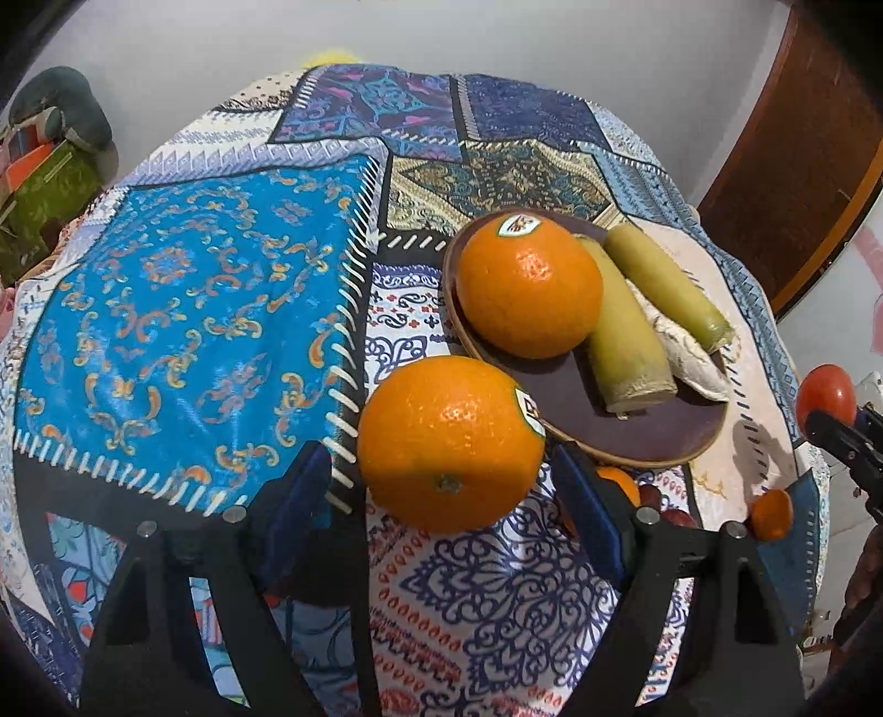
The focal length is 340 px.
Operator: Width across the orange located at [452, 439], please. Tell me briefly.
Robot: Best guess: 58 mm.
Operator: Straight-line distance, the orange located at [452, 439] to the brown plate located at [660, 437]? Tell me briefly.
Robot: They're about 116 mm apart.
Operator: I want the one farther from the camera, the orange located at [452, 439] or the brown plate. Tell me briefly.
Robot: The brown plate is farther.
